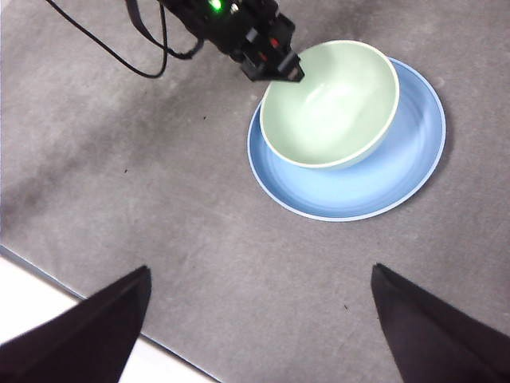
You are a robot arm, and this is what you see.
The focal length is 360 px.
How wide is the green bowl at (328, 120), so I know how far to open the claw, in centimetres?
13.7 centimetres
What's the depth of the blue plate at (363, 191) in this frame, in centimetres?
36.4 centimetres
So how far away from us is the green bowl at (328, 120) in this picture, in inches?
15.7 inches
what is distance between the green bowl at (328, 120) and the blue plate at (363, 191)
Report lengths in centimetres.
9.1 centimetres
